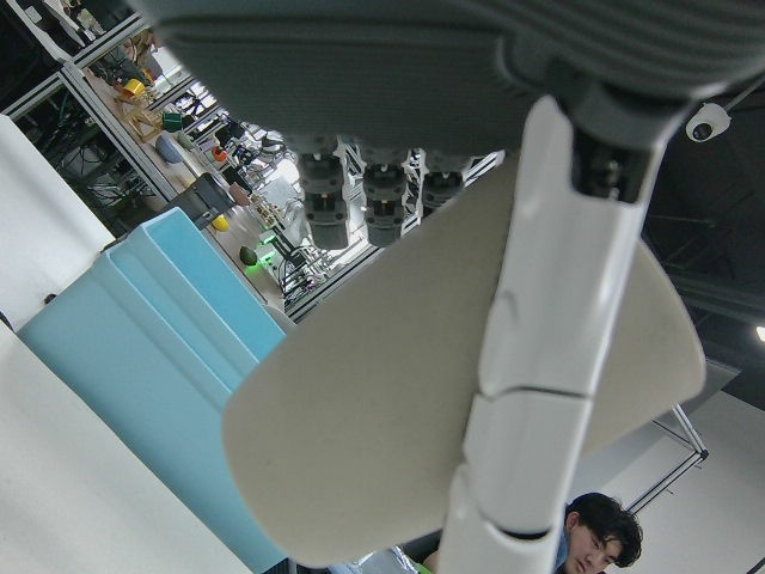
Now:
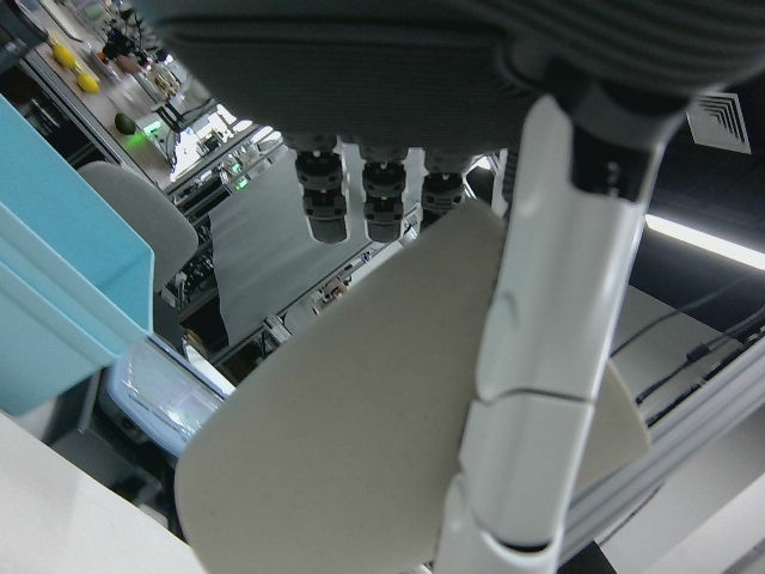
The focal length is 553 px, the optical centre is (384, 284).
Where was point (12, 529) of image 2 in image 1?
out of view
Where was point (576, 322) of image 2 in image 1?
moved
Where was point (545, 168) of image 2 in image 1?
on the gripper
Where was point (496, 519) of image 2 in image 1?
moved
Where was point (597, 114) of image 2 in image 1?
on the gripper
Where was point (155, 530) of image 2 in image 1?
out of view
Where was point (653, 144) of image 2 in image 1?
on the gripper
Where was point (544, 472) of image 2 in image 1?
moved
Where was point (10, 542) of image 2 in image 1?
out of view
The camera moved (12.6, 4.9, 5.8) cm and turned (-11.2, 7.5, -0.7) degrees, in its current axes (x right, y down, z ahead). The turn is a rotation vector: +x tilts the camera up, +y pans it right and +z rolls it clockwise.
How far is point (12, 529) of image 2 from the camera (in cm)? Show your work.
In image 1: out of view, so can't triangulate
Depth ≈ 37.7 cm
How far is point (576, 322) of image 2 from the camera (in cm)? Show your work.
In image 1: it moved, so can't triangulate
Depth ≈ 7.8 cm
